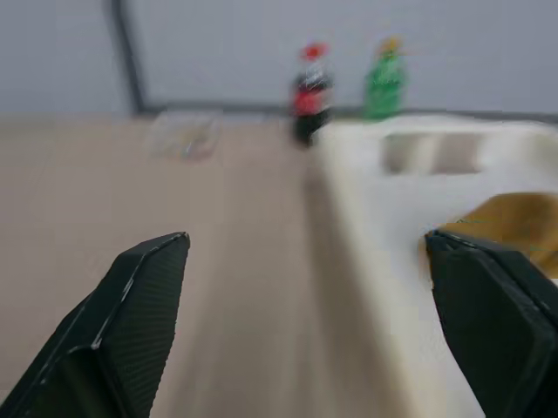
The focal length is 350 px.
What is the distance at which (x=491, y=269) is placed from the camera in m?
0.069

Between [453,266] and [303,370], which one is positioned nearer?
[453,266]

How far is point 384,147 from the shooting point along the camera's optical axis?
15.82 inches

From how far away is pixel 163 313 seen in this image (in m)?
0.080

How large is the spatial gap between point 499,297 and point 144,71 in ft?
2.778

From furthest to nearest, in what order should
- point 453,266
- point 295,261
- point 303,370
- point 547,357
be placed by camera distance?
1. point 295,261
2. point 303,370
3. point 453,266
4. point 547,357

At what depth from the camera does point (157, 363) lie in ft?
0.245

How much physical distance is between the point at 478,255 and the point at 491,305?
11 mm

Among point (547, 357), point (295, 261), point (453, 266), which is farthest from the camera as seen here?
point (295, 261)

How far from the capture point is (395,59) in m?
0.576

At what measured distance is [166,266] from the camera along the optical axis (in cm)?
8.3

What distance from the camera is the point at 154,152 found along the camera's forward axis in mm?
515

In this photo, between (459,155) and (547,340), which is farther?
(459,155)

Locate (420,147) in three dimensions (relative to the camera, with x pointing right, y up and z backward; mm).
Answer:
(173, 70, -402)

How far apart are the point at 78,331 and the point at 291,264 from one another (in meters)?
0.283

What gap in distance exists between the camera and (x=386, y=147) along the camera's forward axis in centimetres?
40.2

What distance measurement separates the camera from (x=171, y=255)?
0.087 metres

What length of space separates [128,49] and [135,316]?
0.826 m

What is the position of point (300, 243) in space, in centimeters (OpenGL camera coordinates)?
(2.8, -3.7, -36.0)

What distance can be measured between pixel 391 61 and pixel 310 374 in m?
0.510

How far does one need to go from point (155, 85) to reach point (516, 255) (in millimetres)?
836

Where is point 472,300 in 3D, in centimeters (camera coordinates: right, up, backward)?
(4.3, -2.0, -7.4)

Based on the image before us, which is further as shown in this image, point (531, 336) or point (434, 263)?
point (434, 263)
